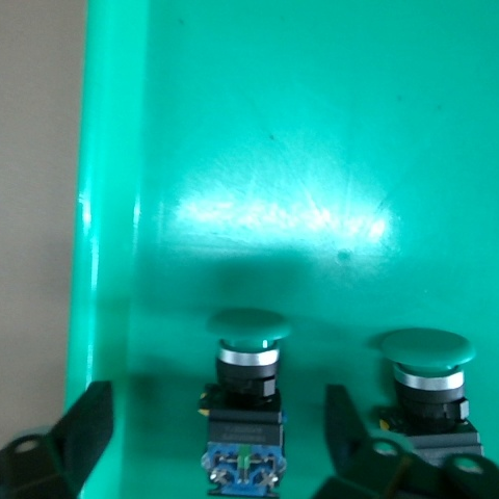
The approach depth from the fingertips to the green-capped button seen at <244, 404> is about 1.1 cm.
